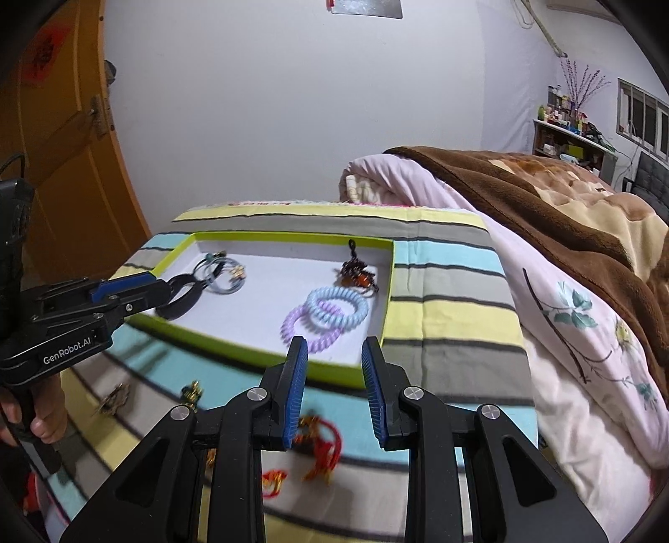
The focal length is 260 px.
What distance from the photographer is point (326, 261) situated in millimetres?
295

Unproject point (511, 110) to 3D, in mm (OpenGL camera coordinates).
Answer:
(1305, 1248, -1222)

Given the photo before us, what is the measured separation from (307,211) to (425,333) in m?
0.28

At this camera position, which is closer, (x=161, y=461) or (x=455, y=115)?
(x=161, y=461)

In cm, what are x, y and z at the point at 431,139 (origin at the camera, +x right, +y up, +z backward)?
(58.8, 83.9, -128.2)

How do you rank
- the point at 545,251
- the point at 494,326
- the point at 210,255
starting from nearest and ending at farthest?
1. the point at 494,326
2. the point at 210,255
3. the point at 545,251

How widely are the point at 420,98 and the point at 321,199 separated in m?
0.83

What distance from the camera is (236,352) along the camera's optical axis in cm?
18.7

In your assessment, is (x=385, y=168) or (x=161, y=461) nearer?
(x=161, y=461)

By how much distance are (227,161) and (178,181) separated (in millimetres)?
283

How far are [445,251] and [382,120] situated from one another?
3.951ft

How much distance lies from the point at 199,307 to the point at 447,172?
55.6 centimetres

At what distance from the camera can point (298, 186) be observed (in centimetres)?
128.9

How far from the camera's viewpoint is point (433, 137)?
127.4cm

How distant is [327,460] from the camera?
13.1cm

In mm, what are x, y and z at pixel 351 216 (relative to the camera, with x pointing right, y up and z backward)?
(28, 94, -369)

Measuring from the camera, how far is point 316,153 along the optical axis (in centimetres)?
120.2

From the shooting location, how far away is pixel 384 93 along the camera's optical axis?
106.3 cm

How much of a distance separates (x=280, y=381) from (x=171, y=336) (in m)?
0.20

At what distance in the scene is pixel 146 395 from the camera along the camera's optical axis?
0.569 feet

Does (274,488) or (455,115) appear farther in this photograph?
(455,115)

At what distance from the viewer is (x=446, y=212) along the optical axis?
1.175 ft

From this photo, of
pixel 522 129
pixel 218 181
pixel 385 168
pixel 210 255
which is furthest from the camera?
pixel 522 129
